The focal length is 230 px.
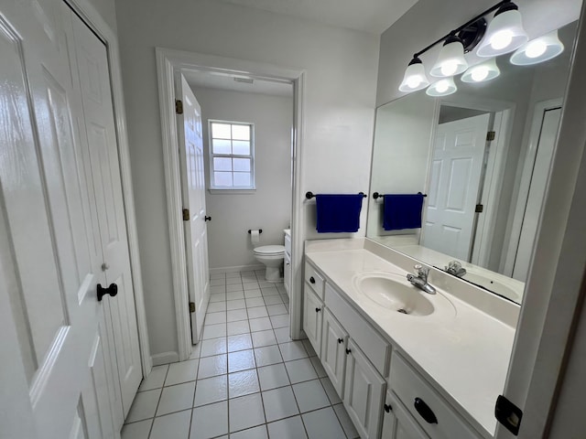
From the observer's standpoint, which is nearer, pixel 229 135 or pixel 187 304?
pixel 187 304

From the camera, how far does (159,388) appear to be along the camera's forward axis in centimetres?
151

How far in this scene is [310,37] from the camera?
157 cm

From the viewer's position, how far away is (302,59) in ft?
5.18

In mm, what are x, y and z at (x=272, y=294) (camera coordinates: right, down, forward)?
(-239, 876, 2684)

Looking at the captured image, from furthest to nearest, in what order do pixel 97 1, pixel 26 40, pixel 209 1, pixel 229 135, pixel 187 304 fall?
1. pixel 229 135
2. pixel 187 304
3. pixel 209 1
4. pixel 97 1
5. pixel 26 40

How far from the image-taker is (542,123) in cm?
89

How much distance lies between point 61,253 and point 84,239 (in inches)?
8.9

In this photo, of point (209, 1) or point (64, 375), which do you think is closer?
point (64, 375)

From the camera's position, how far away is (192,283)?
5.68 feet

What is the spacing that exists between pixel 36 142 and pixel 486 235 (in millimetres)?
1619

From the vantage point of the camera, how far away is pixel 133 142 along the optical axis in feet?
4.59

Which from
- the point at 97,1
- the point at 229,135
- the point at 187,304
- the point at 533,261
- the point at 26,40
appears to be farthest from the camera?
the point at 229,135

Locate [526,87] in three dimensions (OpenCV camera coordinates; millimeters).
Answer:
(955, -542, 948)

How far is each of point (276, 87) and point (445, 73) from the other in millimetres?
2036

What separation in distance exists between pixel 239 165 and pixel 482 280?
2.88 meters

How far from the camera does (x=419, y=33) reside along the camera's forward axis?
137 cm

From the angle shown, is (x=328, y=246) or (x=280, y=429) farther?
(x=328, y=246)

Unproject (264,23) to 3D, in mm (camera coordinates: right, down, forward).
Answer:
(-185, -1259, 1483)

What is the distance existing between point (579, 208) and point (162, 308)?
1959 mm

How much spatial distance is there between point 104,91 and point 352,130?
1.50m

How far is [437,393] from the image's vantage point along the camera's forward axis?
686 millimetres

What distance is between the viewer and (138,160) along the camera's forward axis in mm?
1423
